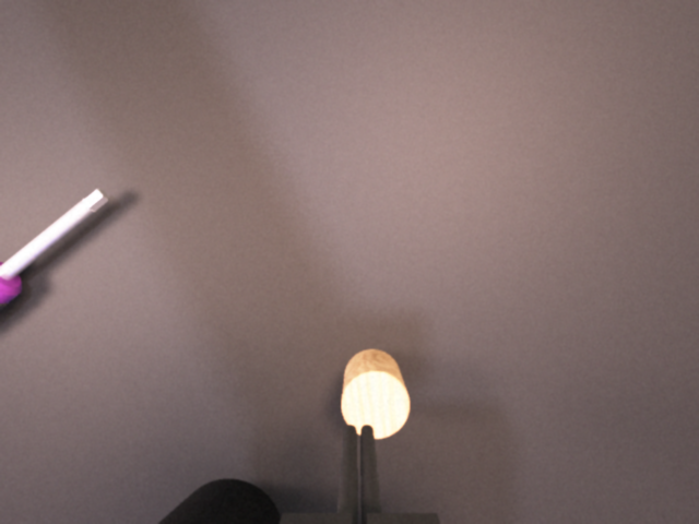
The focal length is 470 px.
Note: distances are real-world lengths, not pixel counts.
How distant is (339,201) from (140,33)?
145 millimetres

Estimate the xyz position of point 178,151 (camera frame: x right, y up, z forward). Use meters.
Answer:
(-0.096, 0.062, 0.263)

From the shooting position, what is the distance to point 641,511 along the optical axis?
0.263m

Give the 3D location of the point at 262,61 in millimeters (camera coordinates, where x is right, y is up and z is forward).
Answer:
(-48, 111, 261)

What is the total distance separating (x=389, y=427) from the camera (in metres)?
0.215

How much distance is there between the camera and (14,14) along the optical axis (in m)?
0.263

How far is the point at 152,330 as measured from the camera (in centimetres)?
26.6

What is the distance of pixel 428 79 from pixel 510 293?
127mm

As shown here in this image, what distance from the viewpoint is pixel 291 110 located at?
0.261 metres

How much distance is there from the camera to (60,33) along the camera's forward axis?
0.263 m

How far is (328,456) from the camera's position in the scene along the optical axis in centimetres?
26.6

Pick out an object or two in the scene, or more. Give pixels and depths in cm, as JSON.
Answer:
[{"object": "screwdriver", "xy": [44, 242], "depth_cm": 24.9}, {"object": "cylinder", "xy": [375, 393], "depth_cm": 21.5}]

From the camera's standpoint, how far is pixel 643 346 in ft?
0.856

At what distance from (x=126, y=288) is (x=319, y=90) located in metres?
0.156

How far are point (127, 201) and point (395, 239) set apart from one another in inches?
6.00
